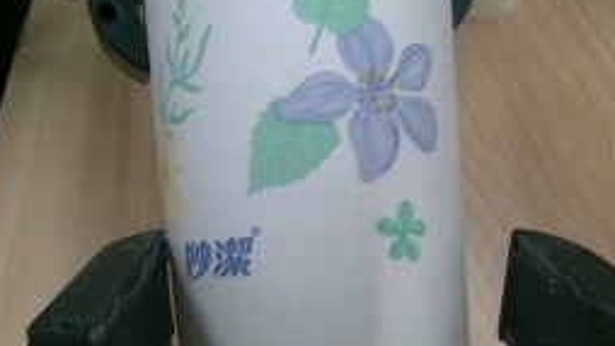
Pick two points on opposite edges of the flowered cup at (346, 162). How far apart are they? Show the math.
Actual span ≈ 5.4 cm
Edges: (161, 173), (458, 156)
Span in pixels = sqrt((458 - 161)^2 + (173 - 156)^2) = 297 px
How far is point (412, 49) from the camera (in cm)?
7.8
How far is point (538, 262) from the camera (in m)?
0.09
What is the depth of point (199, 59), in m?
0.09
